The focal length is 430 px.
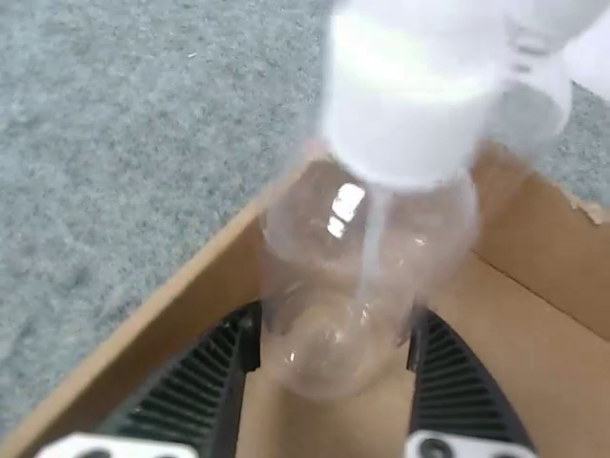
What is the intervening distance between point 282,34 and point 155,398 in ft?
0.74

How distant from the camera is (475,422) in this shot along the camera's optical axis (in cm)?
8.2

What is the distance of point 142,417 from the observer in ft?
0.27

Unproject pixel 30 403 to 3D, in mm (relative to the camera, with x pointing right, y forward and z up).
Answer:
(-93, 141, -57)

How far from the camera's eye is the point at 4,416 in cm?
13.8

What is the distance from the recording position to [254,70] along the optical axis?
0.773ft

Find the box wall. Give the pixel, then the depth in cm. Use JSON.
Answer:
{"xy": [534, 276], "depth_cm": 18.1}

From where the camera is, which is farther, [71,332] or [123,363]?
[71,332]

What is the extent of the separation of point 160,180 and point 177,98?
0.05m

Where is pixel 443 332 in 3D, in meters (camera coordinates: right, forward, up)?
(0.033, 0.111, -0.026)

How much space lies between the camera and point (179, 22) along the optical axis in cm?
24.7

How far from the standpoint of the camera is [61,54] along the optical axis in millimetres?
222

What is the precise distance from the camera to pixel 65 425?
4.00 inches

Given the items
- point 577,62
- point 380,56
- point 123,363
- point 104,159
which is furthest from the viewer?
point 577,62

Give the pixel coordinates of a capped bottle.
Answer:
[334, 286]

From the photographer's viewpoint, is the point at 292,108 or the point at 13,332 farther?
the point at 292,108

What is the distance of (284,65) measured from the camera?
24.1 cm

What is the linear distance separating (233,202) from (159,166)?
1.51 inches

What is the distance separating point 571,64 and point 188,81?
227 mm
